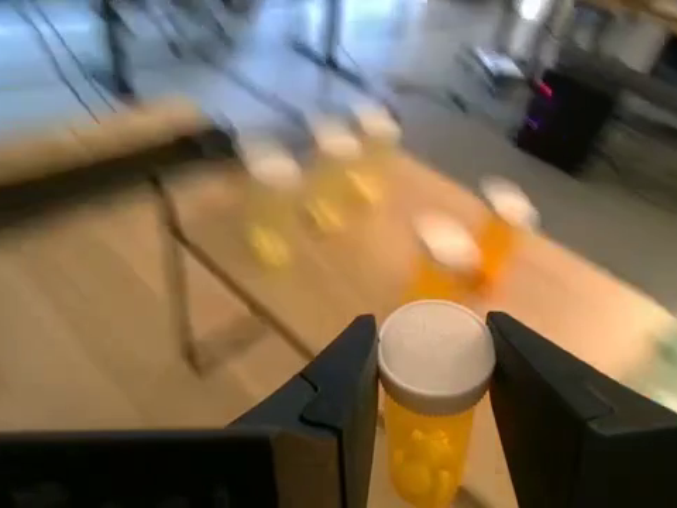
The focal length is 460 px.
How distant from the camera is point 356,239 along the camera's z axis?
11.72 inches

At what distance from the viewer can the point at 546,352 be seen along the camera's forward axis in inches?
3.10

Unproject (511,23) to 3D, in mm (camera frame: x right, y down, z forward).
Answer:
(1355, -1814, 3428)

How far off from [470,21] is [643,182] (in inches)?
112.00

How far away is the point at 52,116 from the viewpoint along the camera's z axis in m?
2.261

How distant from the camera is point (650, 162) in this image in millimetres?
2602

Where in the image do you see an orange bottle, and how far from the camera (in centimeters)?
[433,395], 8.7 centimeters

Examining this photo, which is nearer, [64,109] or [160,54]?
[64,109]

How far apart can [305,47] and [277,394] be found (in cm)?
365.8

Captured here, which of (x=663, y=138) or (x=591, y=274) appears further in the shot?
(x=663, y=138)

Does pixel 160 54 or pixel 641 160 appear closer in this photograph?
pixel 641 160

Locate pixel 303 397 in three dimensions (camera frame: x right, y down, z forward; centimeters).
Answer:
(-0.5, 2.1, 6.7)

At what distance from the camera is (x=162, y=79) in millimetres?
2696

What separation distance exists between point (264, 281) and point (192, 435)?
0.226 meters

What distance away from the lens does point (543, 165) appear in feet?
8.422

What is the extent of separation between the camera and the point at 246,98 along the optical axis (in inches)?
105.06

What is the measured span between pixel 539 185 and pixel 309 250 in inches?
95.08

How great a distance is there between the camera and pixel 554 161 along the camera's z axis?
8.360ft
